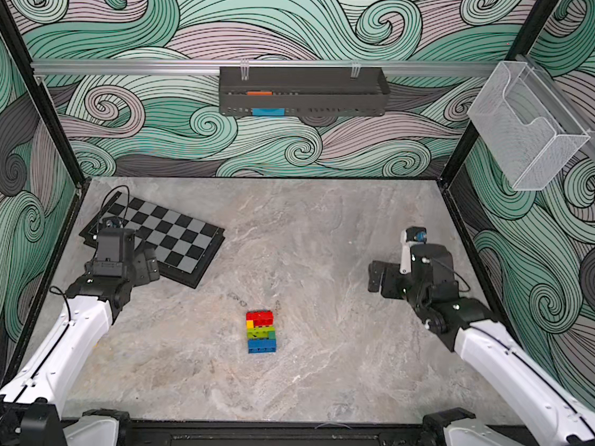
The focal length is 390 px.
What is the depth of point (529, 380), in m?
0.474
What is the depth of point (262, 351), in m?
0.878
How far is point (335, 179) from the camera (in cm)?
126.1
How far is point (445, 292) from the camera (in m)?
0.636
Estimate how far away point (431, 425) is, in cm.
66.8
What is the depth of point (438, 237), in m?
1.089
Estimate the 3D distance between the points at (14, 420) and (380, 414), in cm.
67.6
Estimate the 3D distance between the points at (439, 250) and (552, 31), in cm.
61.6
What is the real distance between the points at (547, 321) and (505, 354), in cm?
49.6
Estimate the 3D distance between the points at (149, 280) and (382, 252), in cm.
63.2
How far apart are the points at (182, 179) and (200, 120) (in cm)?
21.1
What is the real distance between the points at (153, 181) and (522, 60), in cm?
103.2
